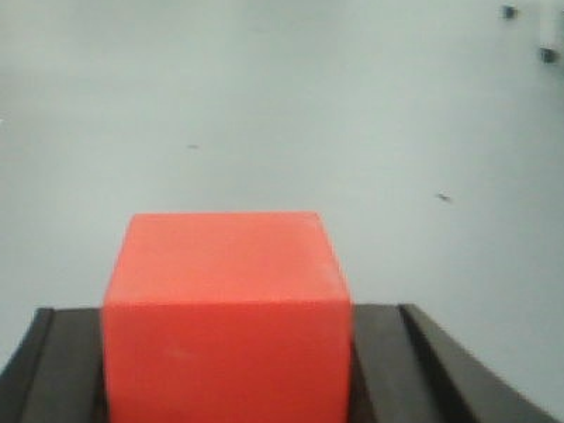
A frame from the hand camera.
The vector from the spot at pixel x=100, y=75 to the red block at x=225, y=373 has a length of 2.39 m.
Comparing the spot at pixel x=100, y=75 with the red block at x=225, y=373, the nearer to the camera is the red block at x=225, y=373.
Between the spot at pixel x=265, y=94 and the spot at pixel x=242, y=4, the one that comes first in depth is the spot at pixel x=265, y=94.
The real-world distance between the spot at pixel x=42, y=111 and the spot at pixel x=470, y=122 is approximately 1.31 m.
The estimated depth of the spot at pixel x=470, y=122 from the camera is 2.14 m.
